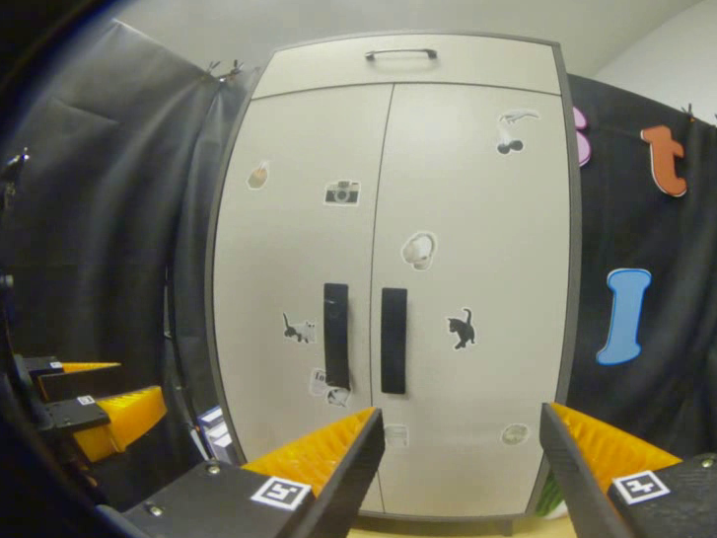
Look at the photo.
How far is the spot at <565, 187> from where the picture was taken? Roughly 13.3 in from the viewpoint.
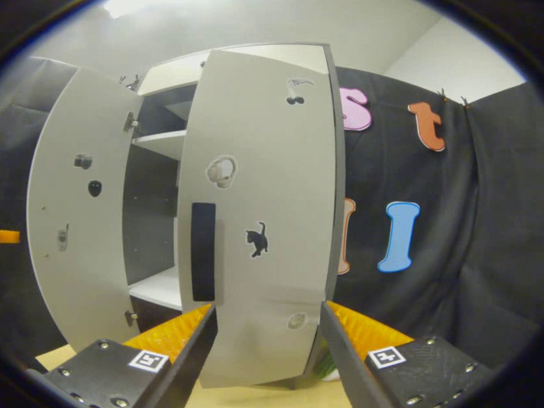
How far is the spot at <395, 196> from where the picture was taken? Roughly 27.9 in from the viewpoint.
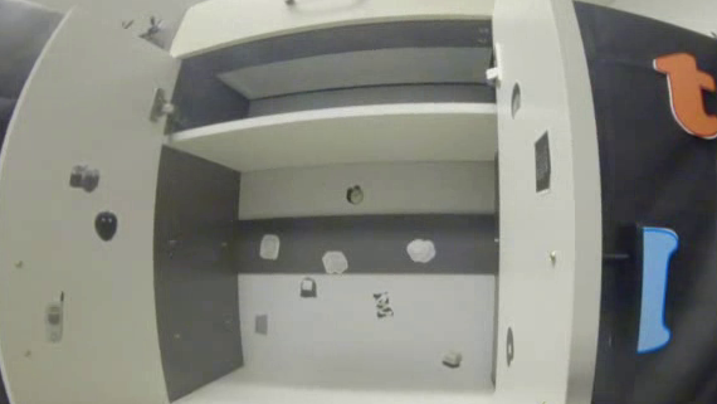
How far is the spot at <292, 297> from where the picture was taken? Roughly 30.1 in from the viewpoint.
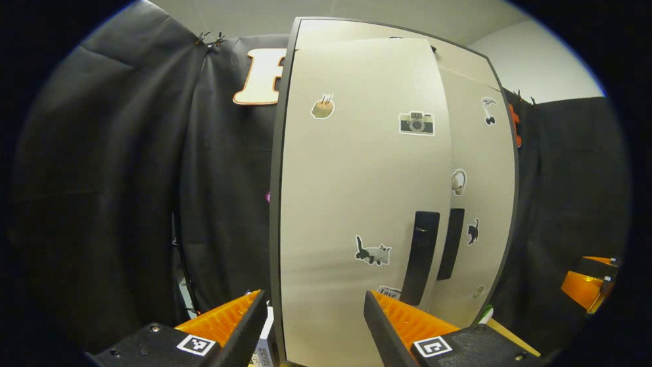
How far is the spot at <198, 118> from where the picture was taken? Roughly 24.2 in from the viewpoint.
